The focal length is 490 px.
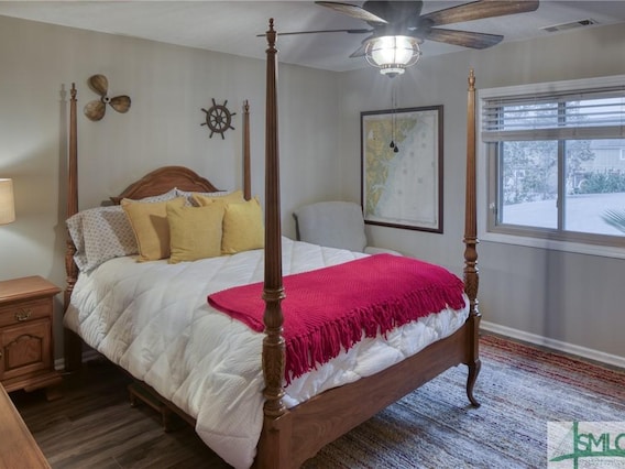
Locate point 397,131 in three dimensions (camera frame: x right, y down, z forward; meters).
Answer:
(0.82, -0.98, 4.73)

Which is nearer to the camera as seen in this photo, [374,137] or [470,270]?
[470,270]

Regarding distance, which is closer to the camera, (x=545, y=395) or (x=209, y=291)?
(x=209, y=291)

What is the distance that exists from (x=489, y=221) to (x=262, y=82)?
234cm

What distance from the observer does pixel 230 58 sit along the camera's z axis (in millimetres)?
4217

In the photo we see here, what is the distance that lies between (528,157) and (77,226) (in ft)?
11.1

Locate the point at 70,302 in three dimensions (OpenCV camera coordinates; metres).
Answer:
(-1.61, 0.45, 3.28)

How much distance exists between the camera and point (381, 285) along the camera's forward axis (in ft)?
8.27

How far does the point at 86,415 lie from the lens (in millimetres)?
2854

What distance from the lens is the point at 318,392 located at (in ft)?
6.72

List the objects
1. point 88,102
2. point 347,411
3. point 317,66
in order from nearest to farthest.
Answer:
point 347,411
point 88,102
point 317,66

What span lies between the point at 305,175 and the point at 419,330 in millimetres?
2735

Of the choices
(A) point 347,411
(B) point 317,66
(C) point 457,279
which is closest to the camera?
(A) point 347,411

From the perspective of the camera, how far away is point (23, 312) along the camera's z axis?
2889 mm

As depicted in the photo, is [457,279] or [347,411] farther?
[457,279]

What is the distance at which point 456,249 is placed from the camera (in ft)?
14.4

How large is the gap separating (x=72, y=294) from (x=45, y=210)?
600mm

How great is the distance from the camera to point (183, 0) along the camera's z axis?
281 cm

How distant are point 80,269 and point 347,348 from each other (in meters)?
2.02

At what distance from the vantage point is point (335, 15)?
3.02 meters

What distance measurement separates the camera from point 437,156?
4432 millimetres

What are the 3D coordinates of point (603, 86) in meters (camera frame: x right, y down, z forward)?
(2.00, -1.02, 3.40)

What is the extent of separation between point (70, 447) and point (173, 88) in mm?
2637
